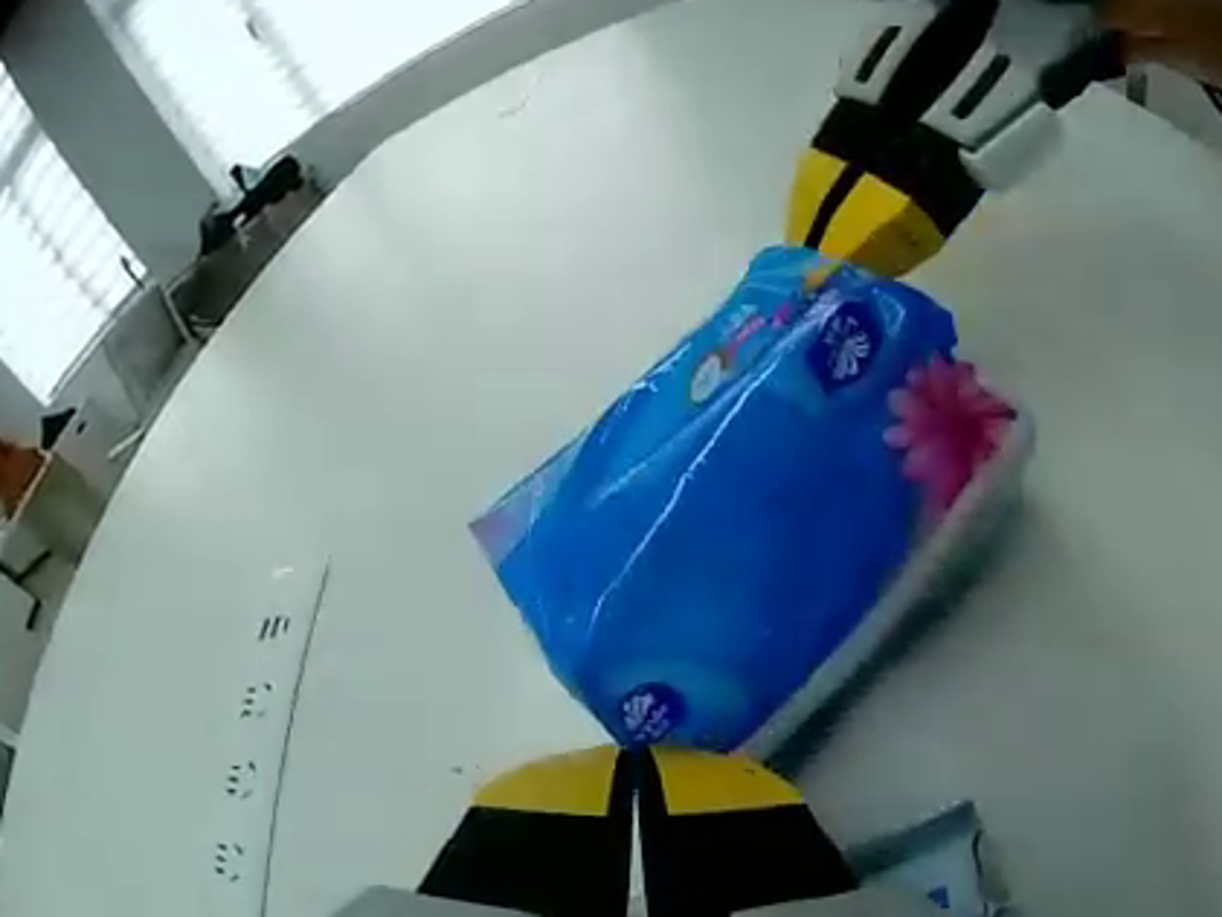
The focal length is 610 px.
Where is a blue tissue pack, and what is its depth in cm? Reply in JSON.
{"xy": [709, 538], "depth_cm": 11.8}
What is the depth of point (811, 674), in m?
0.12
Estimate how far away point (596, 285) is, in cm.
34.8
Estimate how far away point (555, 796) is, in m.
0.09
